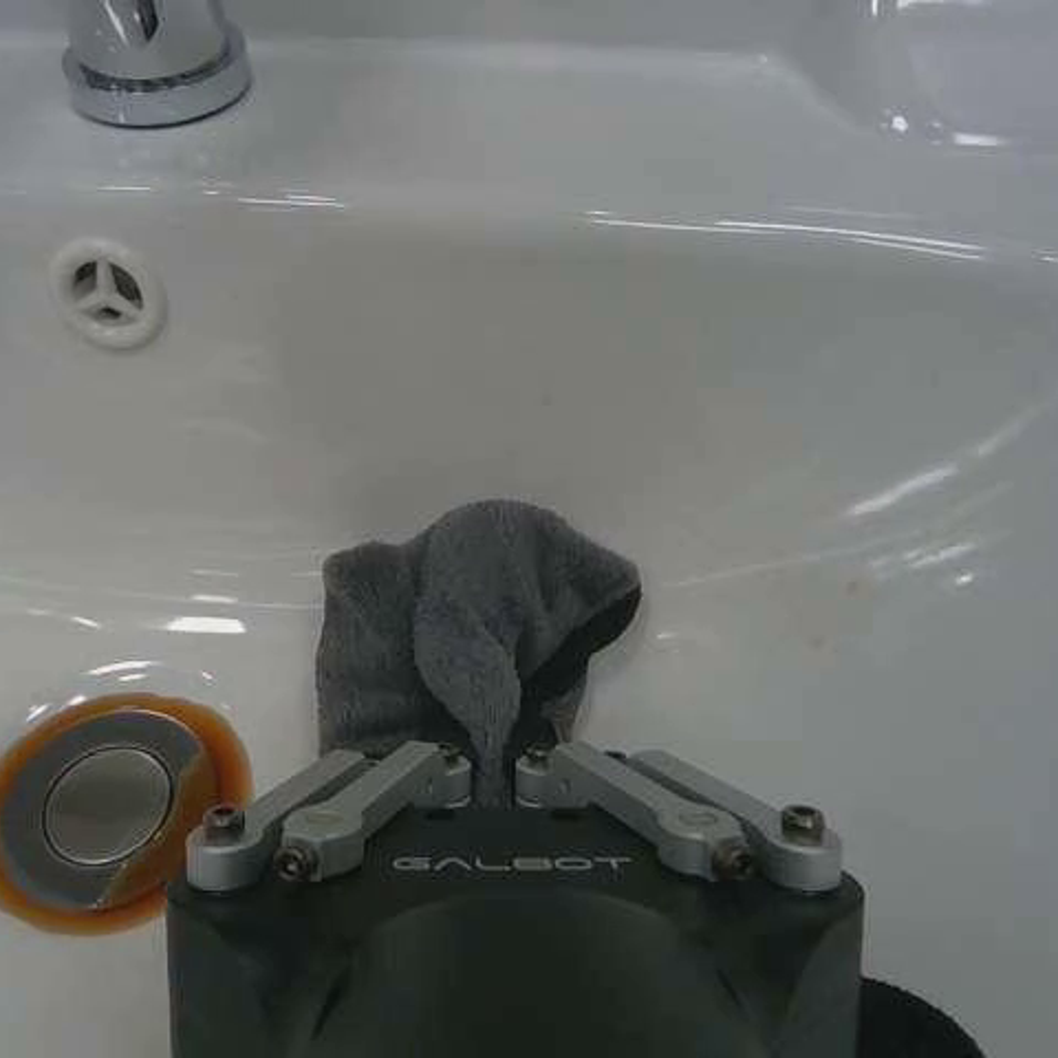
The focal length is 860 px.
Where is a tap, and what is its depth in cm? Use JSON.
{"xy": [148, 65], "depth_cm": 21.6}
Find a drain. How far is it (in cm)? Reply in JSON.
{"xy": [109, 296], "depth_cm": 21.5}
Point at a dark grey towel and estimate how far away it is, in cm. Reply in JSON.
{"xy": [461, 633], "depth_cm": 18.9}
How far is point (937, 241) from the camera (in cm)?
19.4
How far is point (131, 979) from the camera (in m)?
0.202
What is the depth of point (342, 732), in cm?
19.3
